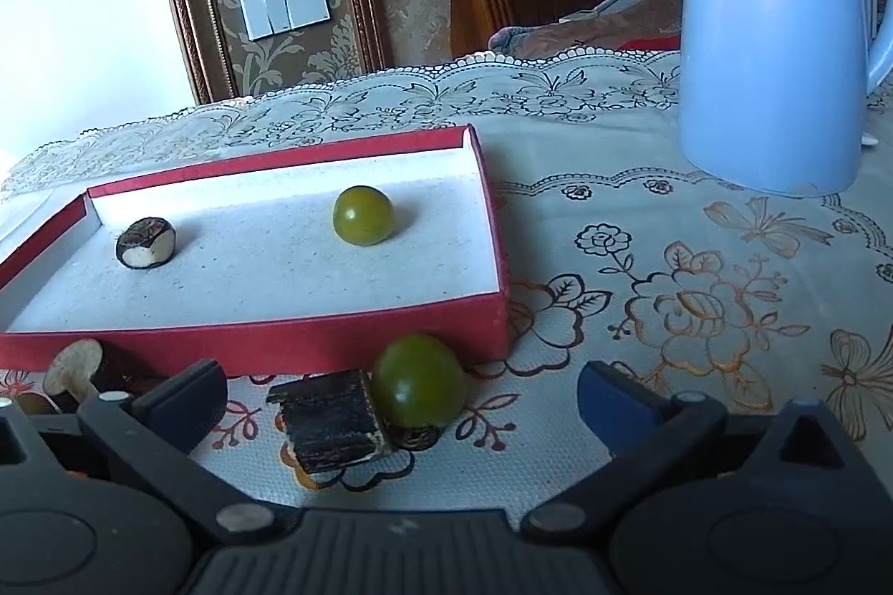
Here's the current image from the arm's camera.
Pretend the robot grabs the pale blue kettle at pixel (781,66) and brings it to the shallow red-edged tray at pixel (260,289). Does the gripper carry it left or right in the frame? left
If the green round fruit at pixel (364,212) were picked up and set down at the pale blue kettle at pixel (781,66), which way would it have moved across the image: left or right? right
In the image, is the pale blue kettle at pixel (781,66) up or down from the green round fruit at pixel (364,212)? up
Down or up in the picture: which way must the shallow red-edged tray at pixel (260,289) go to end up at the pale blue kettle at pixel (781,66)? up
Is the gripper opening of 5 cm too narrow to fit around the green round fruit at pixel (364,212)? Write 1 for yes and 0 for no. 0
